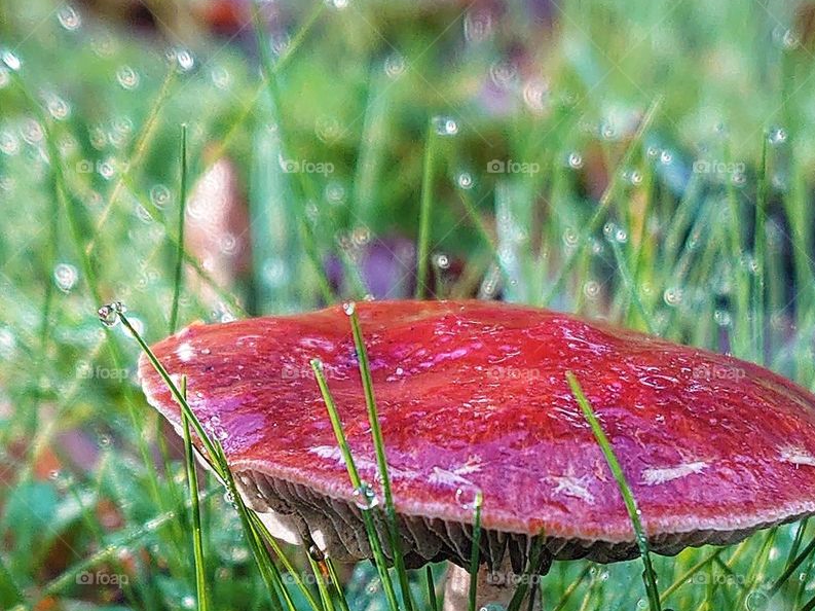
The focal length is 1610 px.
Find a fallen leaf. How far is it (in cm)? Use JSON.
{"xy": [216, 231], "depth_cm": 26.8}
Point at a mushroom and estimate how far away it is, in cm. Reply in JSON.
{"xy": [504, 458], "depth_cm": 11.5}
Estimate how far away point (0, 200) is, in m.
0.239
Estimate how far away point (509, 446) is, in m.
0.116
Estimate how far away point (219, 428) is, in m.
0.121
